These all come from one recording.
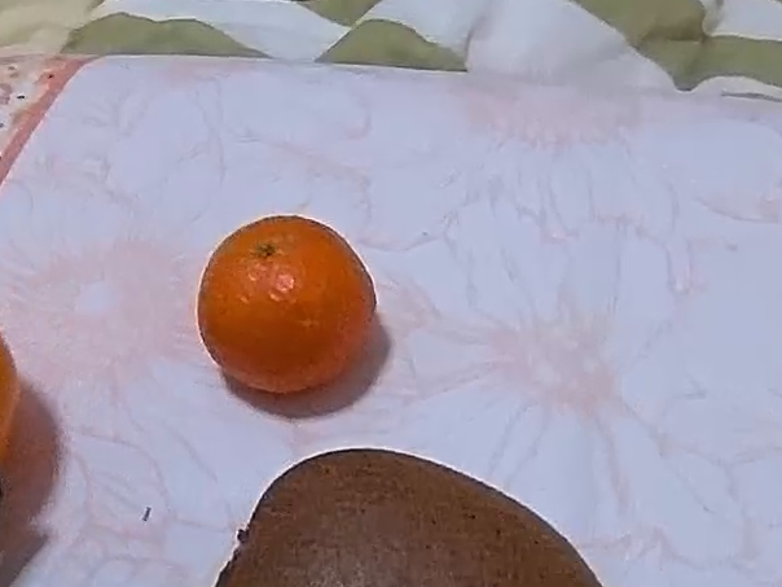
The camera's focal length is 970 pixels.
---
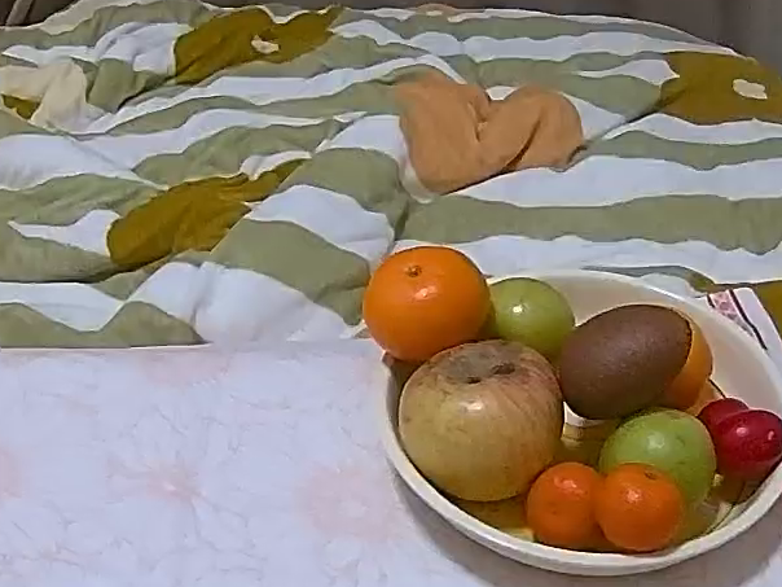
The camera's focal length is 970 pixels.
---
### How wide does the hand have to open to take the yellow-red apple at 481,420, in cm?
7.1cm

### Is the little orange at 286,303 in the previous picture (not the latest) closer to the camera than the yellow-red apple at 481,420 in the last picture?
yes

